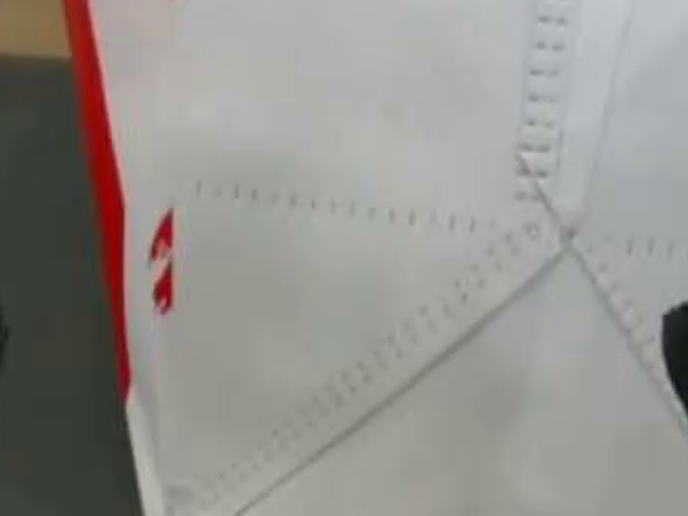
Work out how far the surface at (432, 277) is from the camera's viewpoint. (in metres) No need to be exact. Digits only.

0.21

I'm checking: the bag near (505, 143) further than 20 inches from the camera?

No

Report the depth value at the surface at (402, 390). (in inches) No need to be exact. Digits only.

9

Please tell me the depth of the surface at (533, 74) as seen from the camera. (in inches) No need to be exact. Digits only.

8

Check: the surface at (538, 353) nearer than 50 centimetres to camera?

Yes

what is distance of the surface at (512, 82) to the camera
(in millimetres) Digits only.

197

